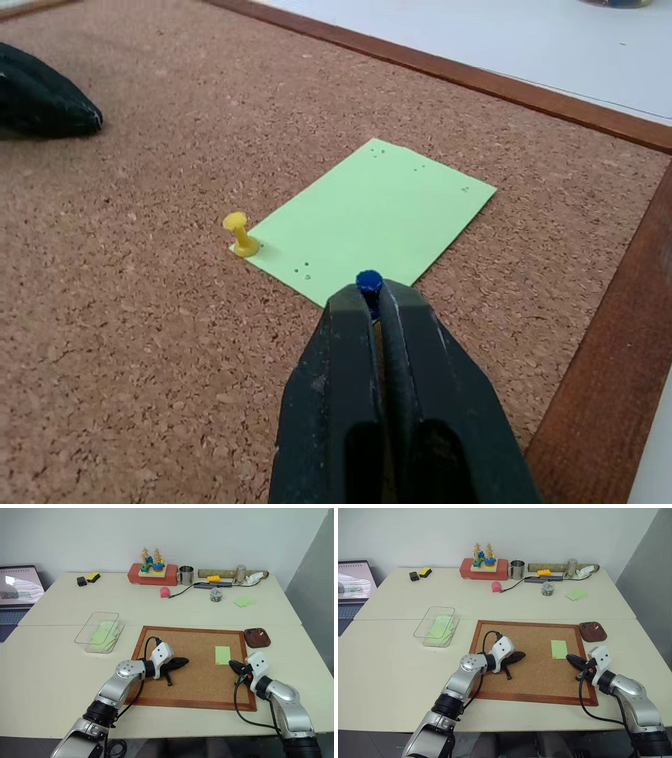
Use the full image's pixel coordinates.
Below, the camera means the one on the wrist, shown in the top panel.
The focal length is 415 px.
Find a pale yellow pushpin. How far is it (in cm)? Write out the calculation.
Pixel: (241, 234)
Endpoints: (229, 214), (250, 257)
Apparent size = sqrt((250 - 229)**2 + (257 - 214)**2) = 48 px
Real size ~ 1.4 cm
Distance from the camera = focal length * real size / apparent size = 415 * 1.4 / 48 = 12.1 cm
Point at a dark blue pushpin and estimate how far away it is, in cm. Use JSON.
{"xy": [367, 282], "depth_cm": 9.8}
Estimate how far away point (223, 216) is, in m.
0.136
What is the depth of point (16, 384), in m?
0.097
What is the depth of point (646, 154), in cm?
15.5
